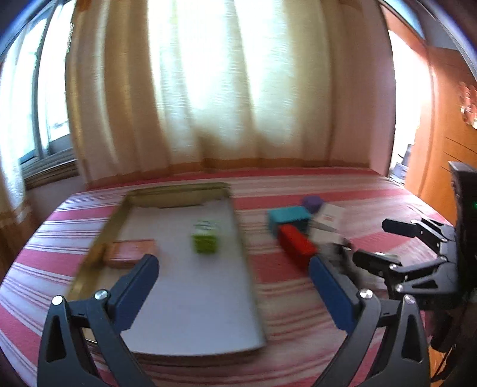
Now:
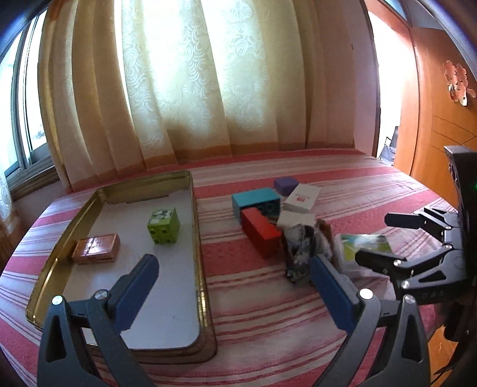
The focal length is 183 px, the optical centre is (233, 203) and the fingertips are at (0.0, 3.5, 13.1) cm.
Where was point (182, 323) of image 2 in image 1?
[237, 329]
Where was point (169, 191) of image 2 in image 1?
[204, 200]
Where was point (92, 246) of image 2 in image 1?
[127, 251]
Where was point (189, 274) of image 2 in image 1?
[238, 283]
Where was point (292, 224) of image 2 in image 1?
[322, 241]
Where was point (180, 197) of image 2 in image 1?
[217, 208]
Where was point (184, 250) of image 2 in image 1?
[228, 260]
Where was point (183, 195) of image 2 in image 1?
[219, 206]
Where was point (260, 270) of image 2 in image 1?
[297, 281]
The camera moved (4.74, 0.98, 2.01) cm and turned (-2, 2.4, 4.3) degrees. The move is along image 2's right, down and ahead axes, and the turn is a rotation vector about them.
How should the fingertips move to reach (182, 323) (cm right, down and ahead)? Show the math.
Match in image 1: (237, 329)
Lens distortion: too large to triangulate
Depth by eye ~ 12.8 cm
Right of the camera ~ -4.4 cm
Down from the camera ~ 10.4 cm
Offset = (right, down, depth) - fingertips = (-4.4, 10.4, 12.8) - (0.0, 3.5, 13.1) = (-4.4, 6.9, -0.3) cm
Between the fingers? no
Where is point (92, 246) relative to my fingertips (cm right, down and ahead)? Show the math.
Match in image 1: (127, 251)
Lens distortion: too large to triangulate
Depth by eye ~ 18.8 cm
Right of the camera ~ -19.1 cm
Down from the camera ~ 5.9 cm
Offset = (right, down, depth) - fingertips = (-19.1, 5.9, 18.8) - (0.0, 3.5, 13.1) = (-19.1, 2.4, 5.7) cm
Between the fingers? no
